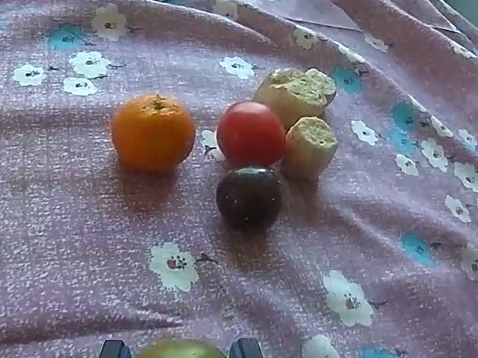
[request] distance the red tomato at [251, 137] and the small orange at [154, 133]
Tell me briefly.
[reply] Estimated: 5 centimetres.
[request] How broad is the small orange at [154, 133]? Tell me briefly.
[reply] It measures about 4 centimetres.
